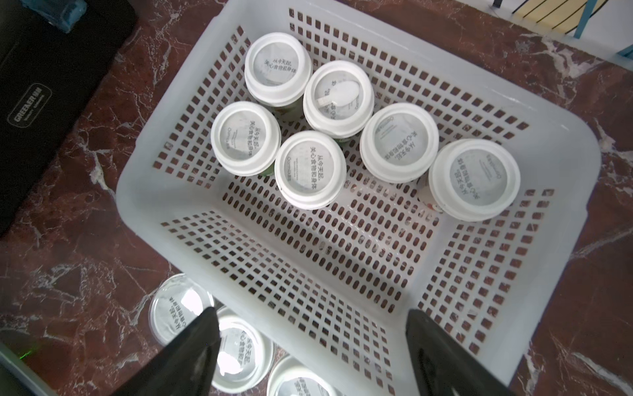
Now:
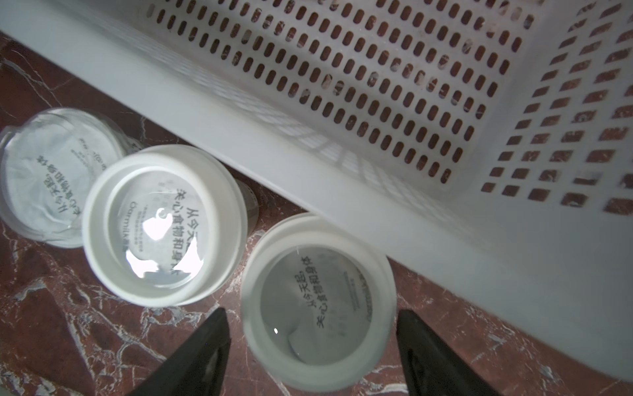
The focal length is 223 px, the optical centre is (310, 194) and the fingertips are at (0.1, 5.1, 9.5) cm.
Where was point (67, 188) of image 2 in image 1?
[181, 315]
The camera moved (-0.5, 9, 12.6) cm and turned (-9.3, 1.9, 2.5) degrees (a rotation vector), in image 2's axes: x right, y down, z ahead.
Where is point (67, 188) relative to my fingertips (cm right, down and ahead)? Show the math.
Match in image 1: (181, 315)
Lens distortion: small
Corrected for the turn = (181, 315) rotated by (9.3, -1.9, -2.5) degrees = (185, 279)
Disparity in x = 185 - 67 = 118 px
Pixels from centre = 185 - 310 = -125 px
Depth = (focal length * move right - pixels from centre * move ahead) / disparity = (223 * (-0.5) - (-125) * 12.6) / 118 = (-111.5 - (-1575)) / 118 = 1463.5 / 118 = 12.4 cm
Right of the camera = (x - centre x) * depth / focal length = (67 - 310) * 12.4 / 223 = -13.5 cm
Down from the camera = (y - centre y) * depth / focal length = (188 - 194) * 12.4 / 223 = -0.3 cm
From the fingertips = (right, down, depth) - fingertips = (-13.5, -0.3, 12.4) - (0.1, 5.1, 9.5) = (-13.6, -5.4, 2.9) cm
If I closed now, would that point be between the fingertips? no
